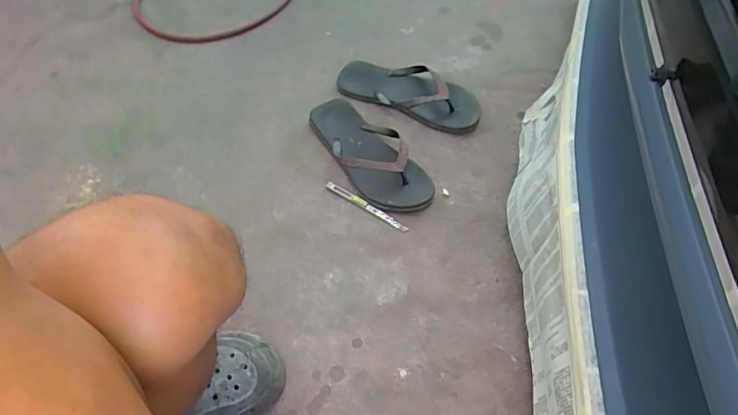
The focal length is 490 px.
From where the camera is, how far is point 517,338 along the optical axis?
2.089 ft

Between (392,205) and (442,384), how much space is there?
0.26 meters

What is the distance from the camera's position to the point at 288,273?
711mm

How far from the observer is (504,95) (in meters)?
0.88

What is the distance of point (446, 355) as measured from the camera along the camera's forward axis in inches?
24.64

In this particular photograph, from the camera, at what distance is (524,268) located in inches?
24.99

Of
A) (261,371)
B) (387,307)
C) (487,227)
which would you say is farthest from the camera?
(487,227)

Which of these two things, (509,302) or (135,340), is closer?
(135,340)

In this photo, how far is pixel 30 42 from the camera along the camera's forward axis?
102.9 cm

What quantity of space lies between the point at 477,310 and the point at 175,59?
832 mm

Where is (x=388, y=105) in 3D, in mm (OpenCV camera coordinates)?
(35, -179, 862)

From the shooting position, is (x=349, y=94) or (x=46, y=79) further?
(x=46, y=79)

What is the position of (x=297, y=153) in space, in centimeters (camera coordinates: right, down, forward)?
(-12.1, -9.2, 83.5)

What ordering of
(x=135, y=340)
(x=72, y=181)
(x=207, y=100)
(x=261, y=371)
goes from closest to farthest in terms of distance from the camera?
(x=135, y=340), (x=261, y=371), (x=72, y=181), (x=207, y=100)

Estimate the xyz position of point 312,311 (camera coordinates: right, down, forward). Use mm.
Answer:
(-76, 141, 664)

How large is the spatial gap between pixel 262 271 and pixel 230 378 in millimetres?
184

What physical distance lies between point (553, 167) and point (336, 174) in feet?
1.11

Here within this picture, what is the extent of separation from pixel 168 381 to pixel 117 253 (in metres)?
0.08

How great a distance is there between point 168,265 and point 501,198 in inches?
22.57

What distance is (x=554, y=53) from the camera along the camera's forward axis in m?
0.92

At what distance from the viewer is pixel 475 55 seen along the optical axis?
0.95m

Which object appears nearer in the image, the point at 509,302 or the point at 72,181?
the point at 509,302

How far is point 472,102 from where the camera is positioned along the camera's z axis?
0.84 metres
